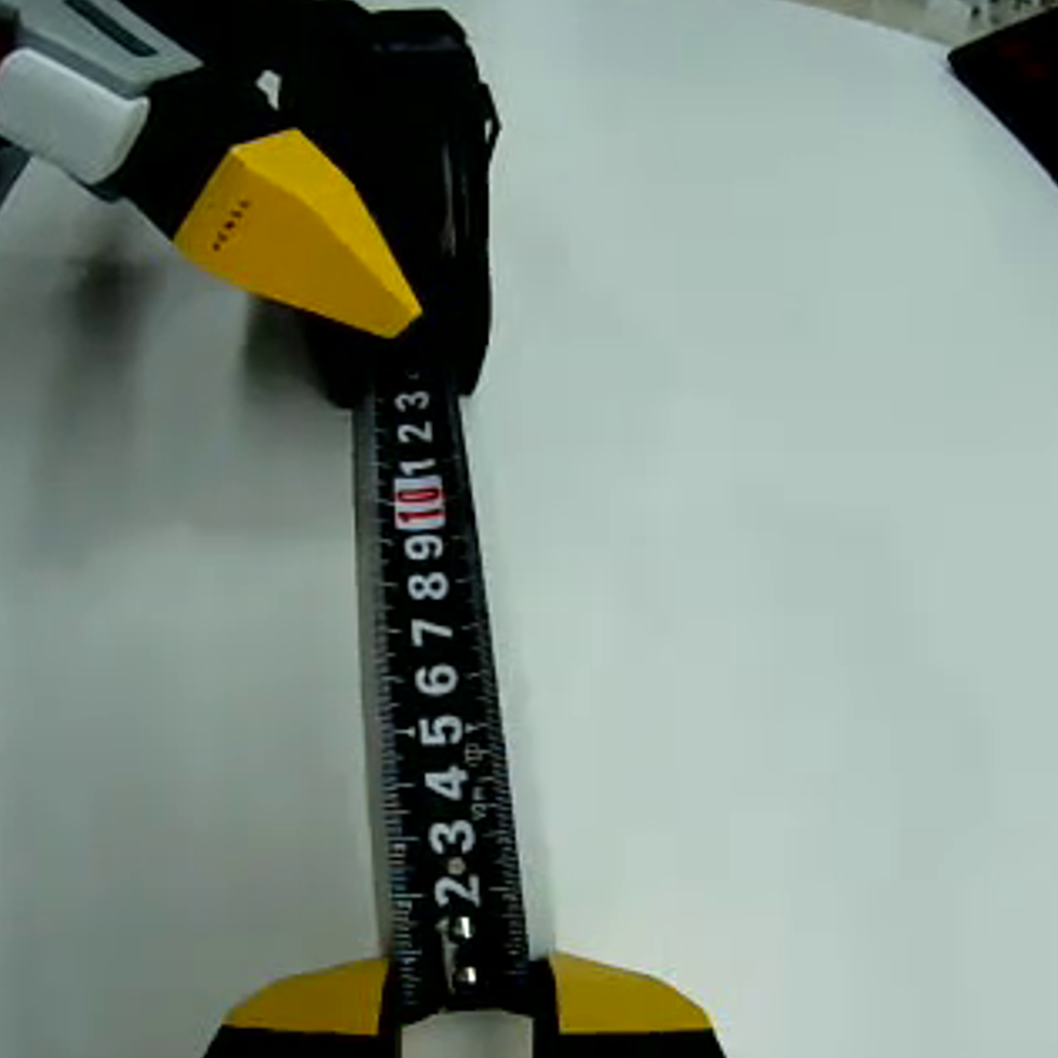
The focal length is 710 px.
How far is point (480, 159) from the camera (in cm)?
13.6
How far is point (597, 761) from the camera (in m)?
0.139
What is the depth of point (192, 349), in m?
0.188
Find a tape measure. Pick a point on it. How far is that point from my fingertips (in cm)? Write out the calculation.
Where the fingertips would meet: at (491, 932), depth ≈ 12.5 cm
Tape measure: at (443, 808), depth ≈ 11.6 cm
Ahead = object depth - fingertip depth = 11.6 - 12.5 = -0.9 cm
Right of the fingertips ≈ -0.9 cm
Down from the fingertips ≈ -2.8 cm
Straight-line distance = √(ahead² + right² + down²) = √((-0.9)² + (-0.9)² + (-2.8)²) = 3.1 cm
